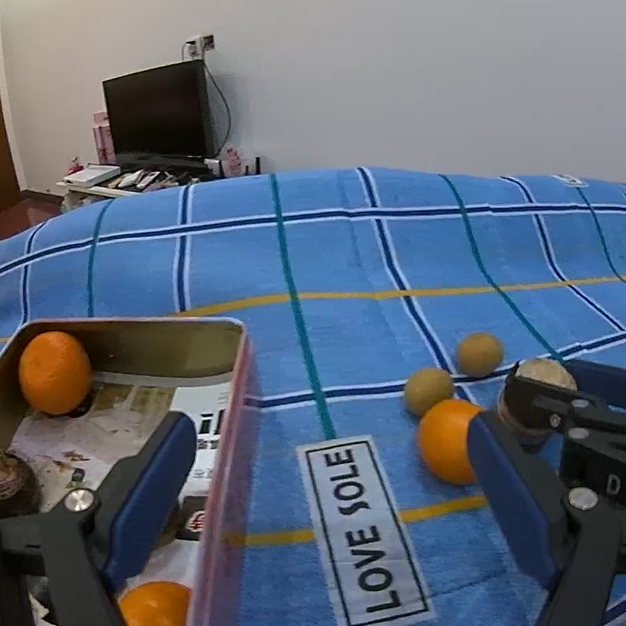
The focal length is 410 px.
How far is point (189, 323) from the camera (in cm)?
19.8
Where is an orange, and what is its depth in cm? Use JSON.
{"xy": [55, 365], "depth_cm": 18.2}
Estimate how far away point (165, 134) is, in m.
1.636
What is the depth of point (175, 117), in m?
1.551
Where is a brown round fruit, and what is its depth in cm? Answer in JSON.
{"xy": [478, 353], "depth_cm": 22.0}
